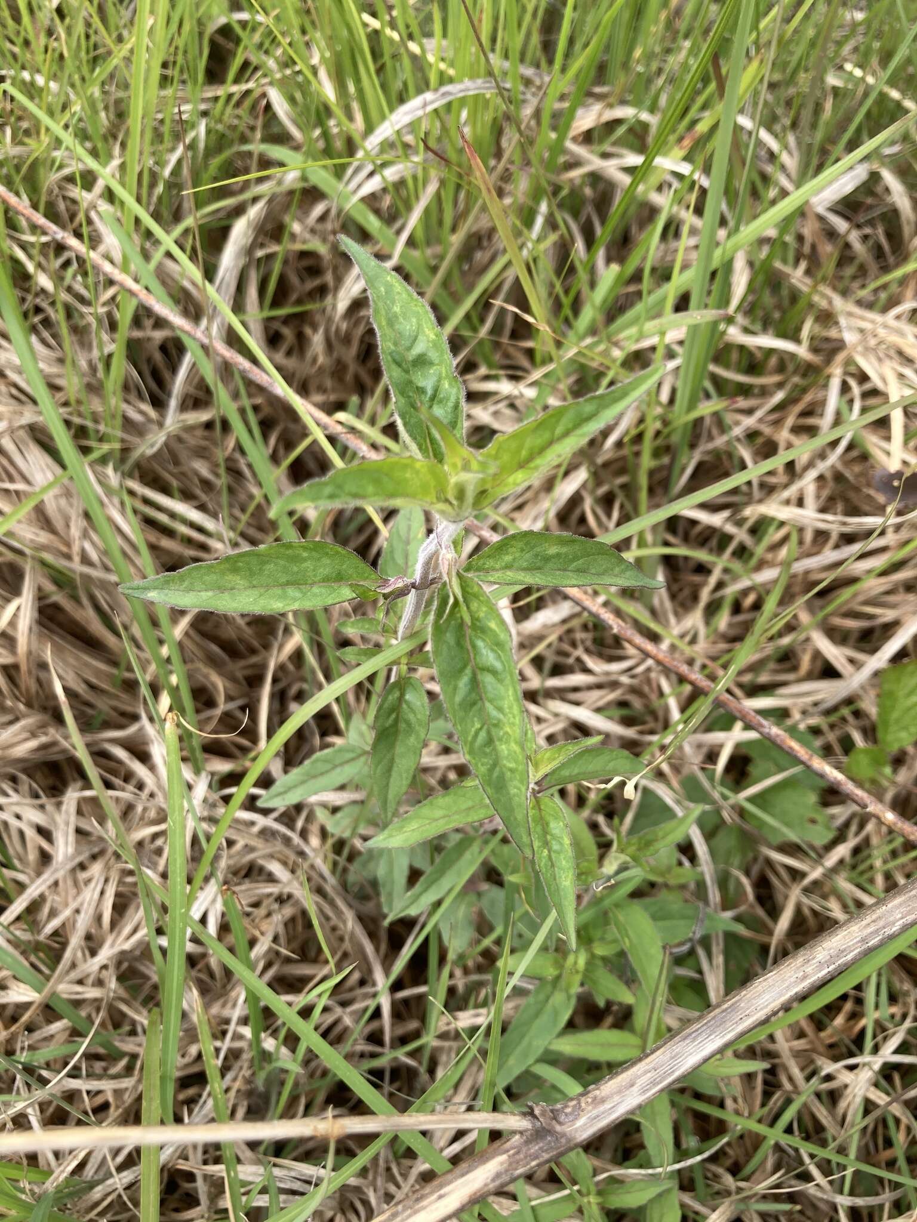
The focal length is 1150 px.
longest side of the lance-shaped green leaf at (x=483, y=699) (centimetres) = 5
estimated depth of the lance-shaped green leaf at (x=483, y=699) (centimetres) = 20
